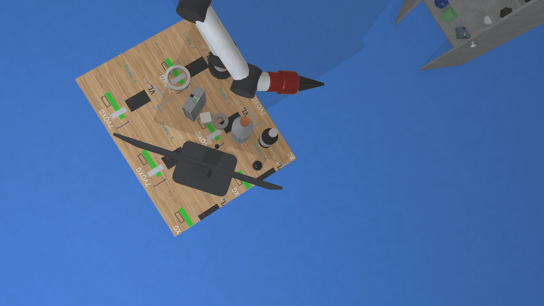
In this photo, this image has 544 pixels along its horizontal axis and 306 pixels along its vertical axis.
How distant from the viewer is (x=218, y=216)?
224.5 cm

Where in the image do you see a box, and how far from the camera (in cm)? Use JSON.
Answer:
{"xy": [194, 103], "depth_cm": 139.0}

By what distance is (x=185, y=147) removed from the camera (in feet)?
5.048

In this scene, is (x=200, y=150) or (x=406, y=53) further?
(x=406, y=53)

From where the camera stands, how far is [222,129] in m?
1.567

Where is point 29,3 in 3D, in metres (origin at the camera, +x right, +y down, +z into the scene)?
(-1.359, -0.839, 2.219)

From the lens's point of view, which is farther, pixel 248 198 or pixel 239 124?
pixel 248 198

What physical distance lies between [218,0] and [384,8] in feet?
3.392

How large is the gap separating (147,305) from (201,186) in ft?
3.342

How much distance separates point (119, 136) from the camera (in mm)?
1124

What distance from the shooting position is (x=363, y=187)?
2.370 m

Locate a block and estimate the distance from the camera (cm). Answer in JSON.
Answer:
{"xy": [206, 118], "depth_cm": 152.8}

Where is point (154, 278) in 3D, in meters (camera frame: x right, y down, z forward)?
(-0.644, 0.687, 2.171)

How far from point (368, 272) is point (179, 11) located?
1844mm

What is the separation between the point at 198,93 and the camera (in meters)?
1.395

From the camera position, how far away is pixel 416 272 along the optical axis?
236.3cm

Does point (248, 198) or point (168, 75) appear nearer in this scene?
point (168, 75)

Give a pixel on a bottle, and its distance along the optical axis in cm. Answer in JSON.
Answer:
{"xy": [268, 138], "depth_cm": 141.5}

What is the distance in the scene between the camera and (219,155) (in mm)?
1553

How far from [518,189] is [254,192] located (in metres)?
1.666
